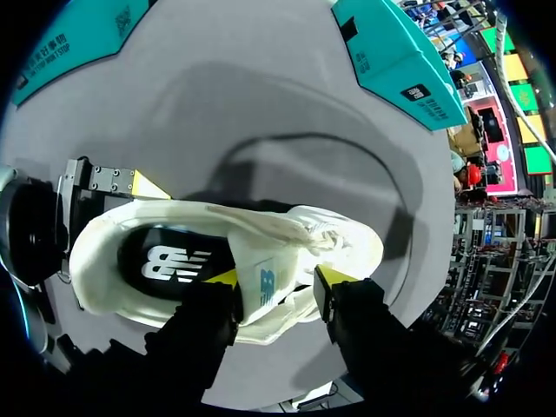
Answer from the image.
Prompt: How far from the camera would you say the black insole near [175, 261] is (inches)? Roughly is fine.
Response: 5 inches

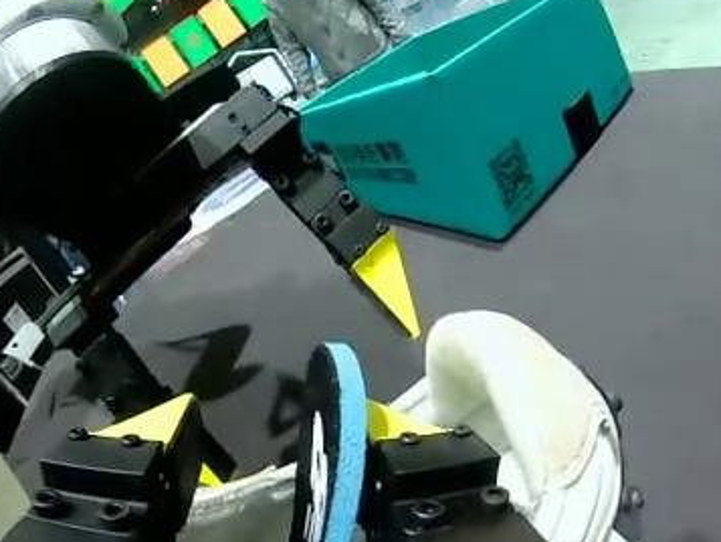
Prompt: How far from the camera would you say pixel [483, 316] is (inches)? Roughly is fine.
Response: 4 inches

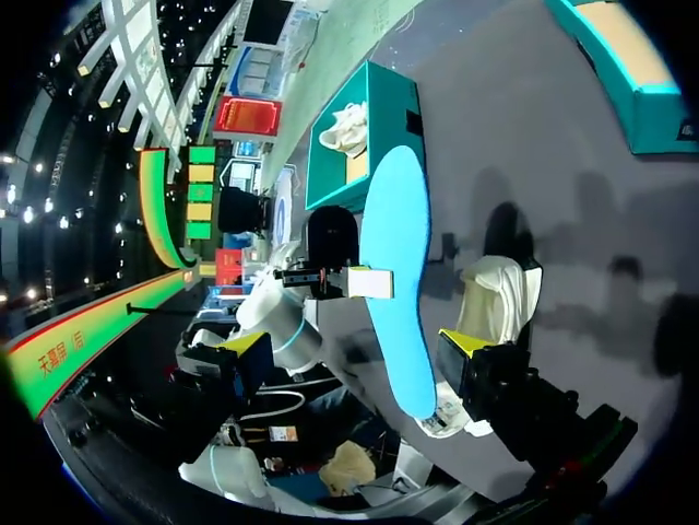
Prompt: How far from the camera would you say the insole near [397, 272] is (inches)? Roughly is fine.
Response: 7 inches

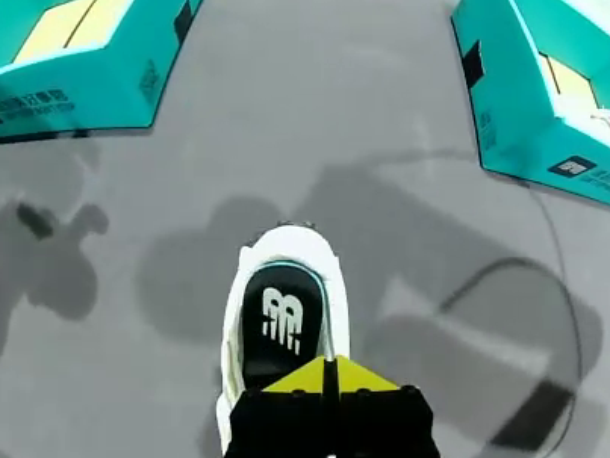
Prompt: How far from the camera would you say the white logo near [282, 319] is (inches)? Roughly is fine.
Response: 9 inches

